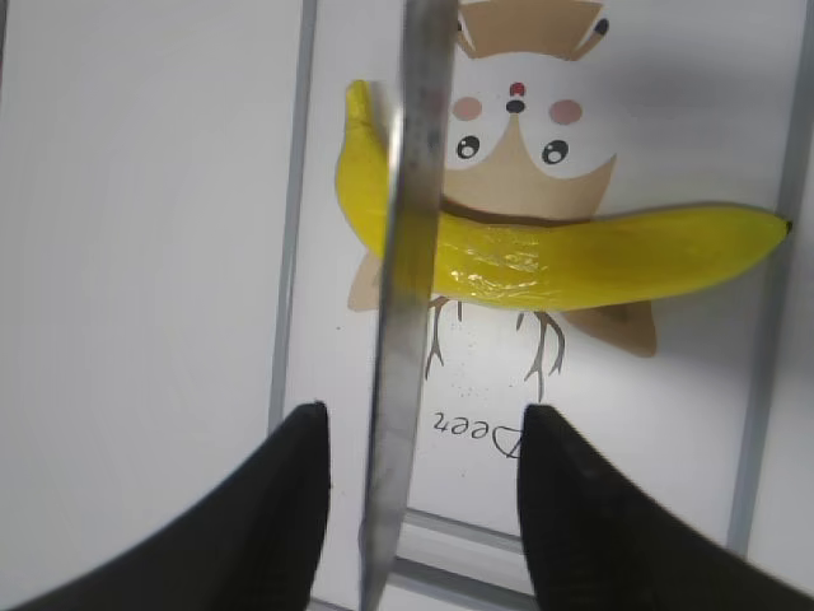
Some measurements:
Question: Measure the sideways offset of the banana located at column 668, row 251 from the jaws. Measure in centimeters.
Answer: 9.0 centimeters right

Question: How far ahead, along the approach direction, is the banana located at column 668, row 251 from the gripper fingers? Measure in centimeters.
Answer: 11.4 centimeters

